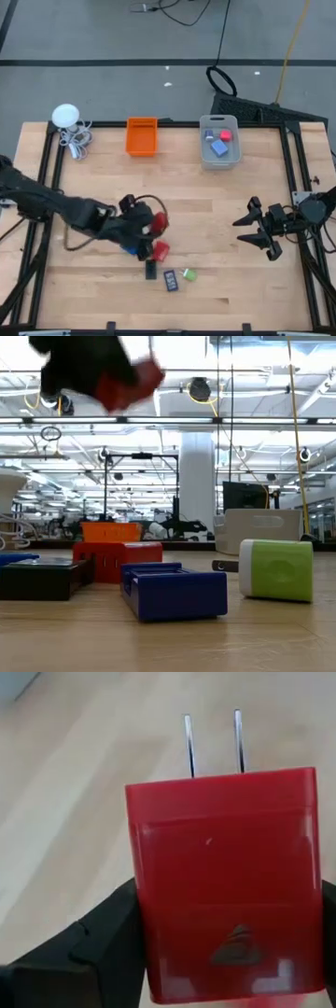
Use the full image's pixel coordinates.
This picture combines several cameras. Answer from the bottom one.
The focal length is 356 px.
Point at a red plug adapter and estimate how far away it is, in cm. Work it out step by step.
Pixel: (225, 883)
Edge pixels: (220, 776), (236, 998)
Span in pixels = sqrt((236 - 220)^2 + (998 - 776)^2) = 223 px
Physical span: about 5.5 cm
Distance = focal length * physical span / span in pixels = 356 * 5.5 / 223 = 8.8 cm
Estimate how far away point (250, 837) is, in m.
0.083
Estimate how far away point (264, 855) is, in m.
0.083
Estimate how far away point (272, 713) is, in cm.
37.2
